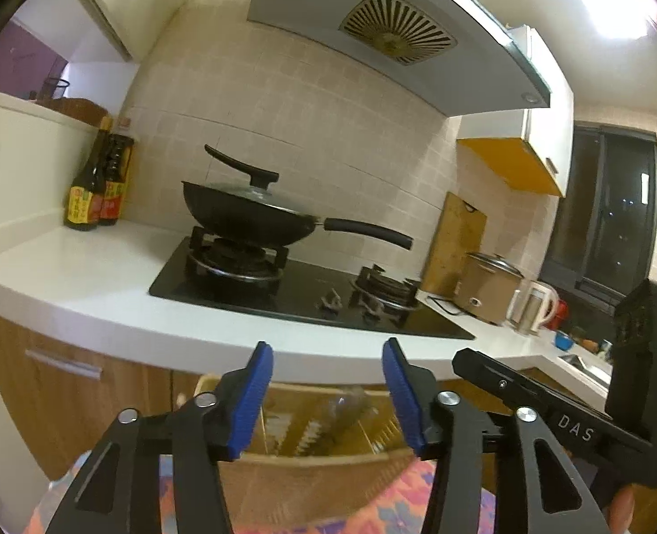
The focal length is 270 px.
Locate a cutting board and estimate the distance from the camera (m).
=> <455, 242>, 1.136 metres
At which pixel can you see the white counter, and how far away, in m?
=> <119, 305>, 0.268 metres
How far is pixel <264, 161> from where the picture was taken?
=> 0.800 metres.
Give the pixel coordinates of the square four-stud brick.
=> Not in frame.
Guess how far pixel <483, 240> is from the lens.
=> 1.252 metres.
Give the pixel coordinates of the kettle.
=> <535, 307>
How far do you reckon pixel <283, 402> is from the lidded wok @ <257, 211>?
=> 0.328 metres.
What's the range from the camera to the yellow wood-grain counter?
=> Not in frame.
